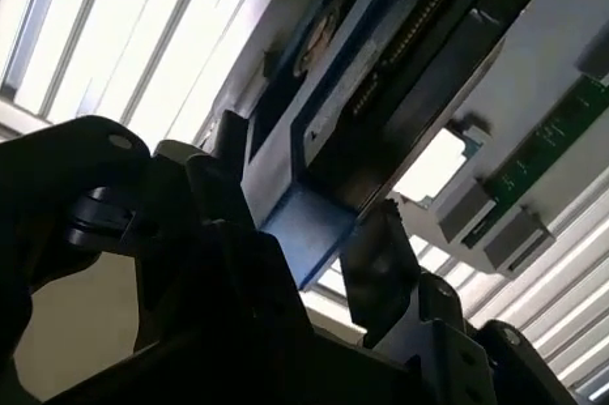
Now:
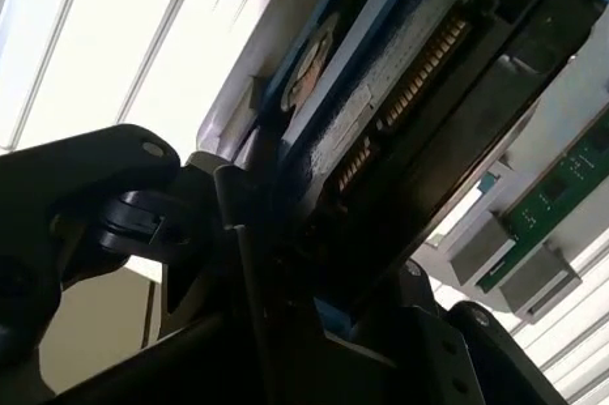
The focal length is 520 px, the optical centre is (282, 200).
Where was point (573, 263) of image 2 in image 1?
[550, 225]
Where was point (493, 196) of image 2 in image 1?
[475, 162]
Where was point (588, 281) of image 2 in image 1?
[563, 239]
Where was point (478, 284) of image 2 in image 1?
[463, 241]
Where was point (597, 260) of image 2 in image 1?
[570, 220]
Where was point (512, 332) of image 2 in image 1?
[497, 290]
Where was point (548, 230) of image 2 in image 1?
[524, 191]
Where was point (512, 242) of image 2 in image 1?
[493, 203]
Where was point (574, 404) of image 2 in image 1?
[555, 359]
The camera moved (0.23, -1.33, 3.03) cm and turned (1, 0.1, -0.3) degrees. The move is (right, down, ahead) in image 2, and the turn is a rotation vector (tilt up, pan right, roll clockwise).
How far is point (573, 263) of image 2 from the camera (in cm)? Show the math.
In image 1: (550, 225)
Lens distortion: small
Corrected for the turn = (550, 225) rotated by (-1, -0.1, 0.3) degrees = (549, 235)
Disparity in y = 235 - 263 = -28 px
Pixels from centre = 235 - 200 = 35 px
Depth = (focal length · move down - pixels from centre · move ahead) / disparity = (520 · (-1.33) - 35 · 3.03) / (-28) = (-691.6 - 106.05) / (-28) = -797.65 / (-28) = 28.5 cm
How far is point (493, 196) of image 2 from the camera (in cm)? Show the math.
In image 1: (475, 162)
Lens distortion: small
Corrected for the turn = (475, 162) rotated by (-1, -0.1, 0.3) degrees = (474, 172)
Disparity in y = 172 - 196 = -24 px
Pixels from centre = 172 - 200 = -28 px
Depth = (focal length · move down - pixels from centre · move ahead) / disparity = (520 · (-1.33) - (-28) · 3.03) / (-24) = (-691.6 - (-84.84)) / (-24) = -606.76 / (-24) = 25.3 cm
